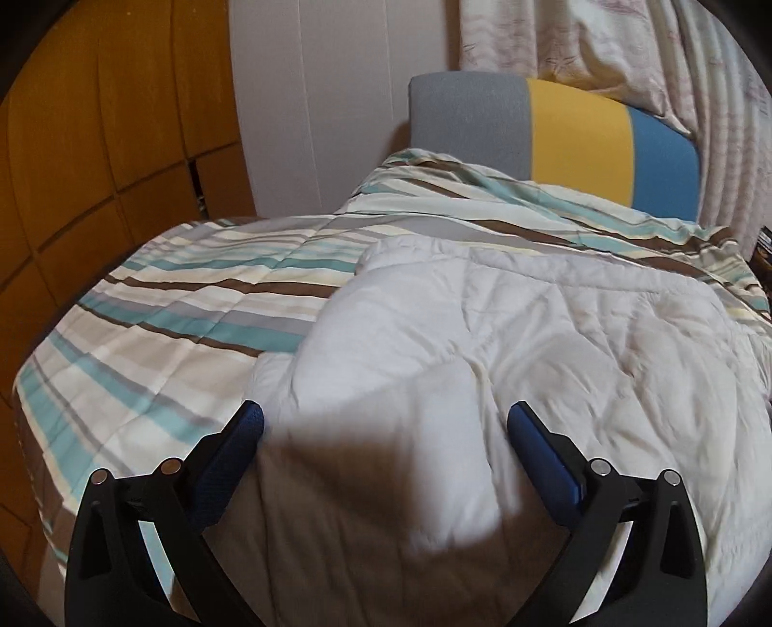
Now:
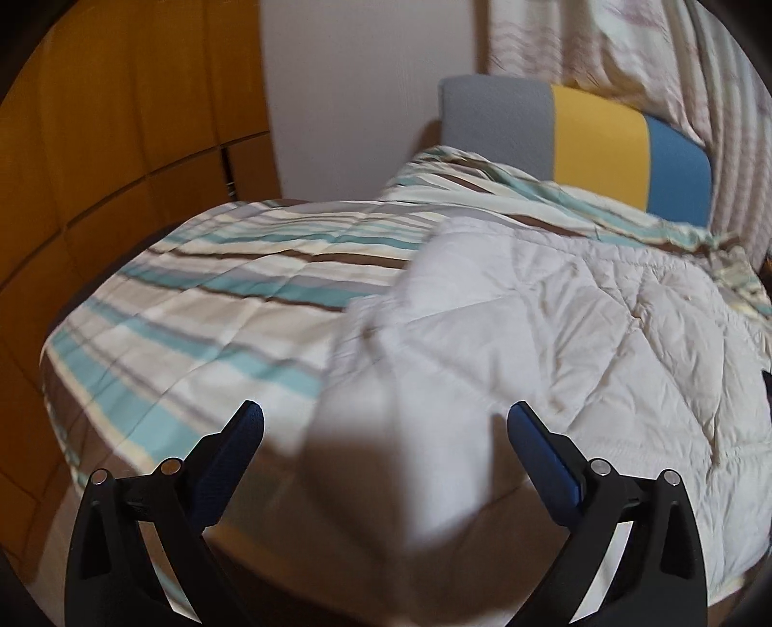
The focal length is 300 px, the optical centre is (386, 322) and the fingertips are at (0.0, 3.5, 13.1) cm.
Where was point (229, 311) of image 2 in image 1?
[164, 354]
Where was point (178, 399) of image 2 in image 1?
[110, 456]
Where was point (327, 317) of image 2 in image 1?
[249, 365]
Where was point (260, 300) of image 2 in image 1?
[192, 341]
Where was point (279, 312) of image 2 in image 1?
[207, 357]
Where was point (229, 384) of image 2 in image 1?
[153, 443]
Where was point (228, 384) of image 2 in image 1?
[152, 443]
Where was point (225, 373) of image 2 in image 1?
[150, 429]
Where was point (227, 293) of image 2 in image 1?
[165, 332]
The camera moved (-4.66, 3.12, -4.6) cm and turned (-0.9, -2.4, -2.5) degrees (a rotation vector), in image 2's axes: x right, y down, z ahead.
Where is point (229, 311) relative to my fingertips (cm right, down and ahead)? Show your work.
Same point in image 1: (164, 354)
Lens distortion: too large to triangulate
Depth ≈ 28.1 cm
Right of the camera ≈ -16.3 cm
Down from the camera ≈ -1.1 cm
Offset = (right, down, depth) - fingertips = (-16.3, -1.1, 28.1) - (0.0, 3.5, 13.1) = (-16.3, -4.6, 15.0) cm
Between the fingers? no
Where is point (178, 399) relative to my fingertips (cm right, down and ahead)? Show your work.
Same point in image 1: (110, 456)
Lens distortion: too large to triangulate
Depth ≈ 20.7 cm
Right of the camera ≈ -18.0 cm
Down from the camera ≈ 6.7 cm
Offset = (right, down, depth) - fingertips = (-18.0, 6.7, 20.7) - (0.0, 3.5, 13.1) = (-18.0, 3.2, 7.6) cm
Between the fingers? no
